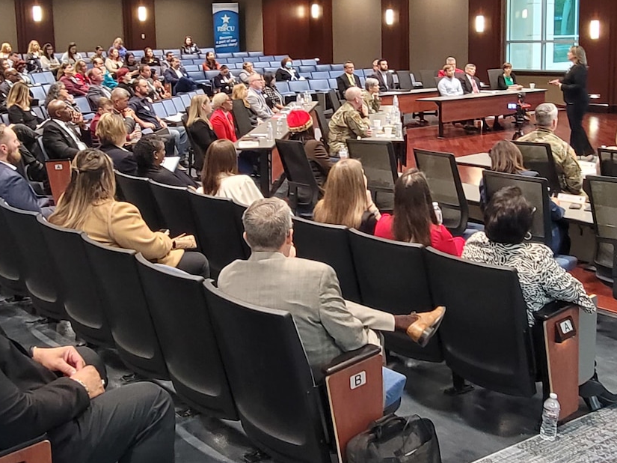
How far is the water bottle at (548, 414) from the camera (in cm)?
331.2
